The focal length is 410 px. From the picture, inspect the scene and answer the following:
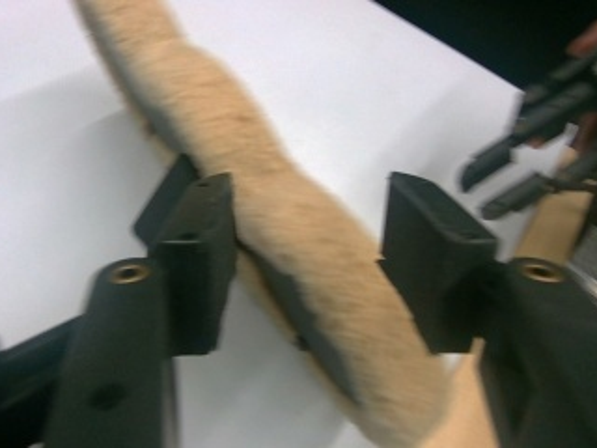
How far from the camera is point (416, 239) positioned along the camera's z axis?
0.301 feet

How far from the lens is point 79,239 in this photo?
243mm

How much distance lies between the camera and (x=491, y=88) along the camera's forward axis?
0.495 meters

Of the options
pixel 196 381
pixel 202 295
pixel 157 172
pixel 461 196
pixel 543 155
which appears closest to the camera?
pixel 202 295

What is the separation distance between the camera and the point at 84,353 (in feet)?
0.185

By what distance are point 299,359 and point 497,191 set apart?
0.253m

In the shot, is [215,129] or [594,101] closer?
[215,129]

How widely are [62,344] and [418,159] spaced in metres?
0.352

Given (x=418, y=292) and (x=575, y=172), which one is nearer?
(x=418, y=292)

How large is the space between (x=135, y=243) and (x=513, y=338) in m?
0.229

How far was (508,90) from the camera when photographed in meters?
0.503

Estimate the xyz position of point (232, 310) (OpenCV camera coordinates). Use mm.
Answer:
(-40, 52, 243)

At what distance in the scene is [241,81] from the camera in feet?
1.232

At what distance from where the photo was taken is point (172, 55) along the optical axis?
0.670 feet

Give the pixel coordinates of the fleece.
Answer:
(299,232)

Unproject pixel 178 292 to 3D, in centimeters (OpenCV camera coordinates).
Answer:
(-2.4, 1.3, 7.8)

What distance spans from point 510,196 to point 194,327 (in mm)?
234

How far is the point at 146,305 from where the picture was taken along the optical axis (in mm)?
66
